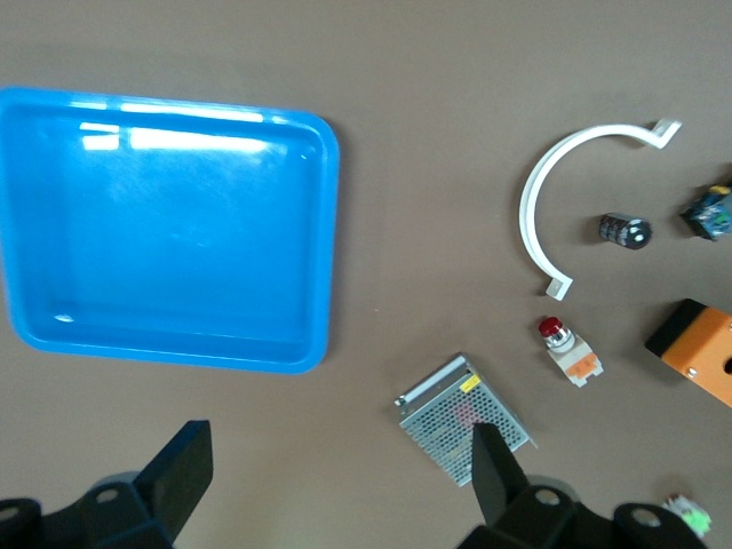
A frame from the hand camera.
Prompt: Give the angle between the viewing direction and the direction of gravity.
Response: roughly 15°

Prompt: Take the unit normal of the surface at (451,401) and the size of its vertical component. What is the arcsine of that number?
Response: roughly 88°

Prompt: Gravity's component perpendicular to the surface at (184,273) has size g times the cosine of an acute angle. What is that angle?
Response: roughly 0°

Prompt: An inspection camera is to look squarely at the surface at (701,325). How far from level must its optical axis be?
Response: roughly 5°

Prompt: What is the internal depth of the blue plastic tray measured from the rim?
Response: roughly 3.0 centimeters

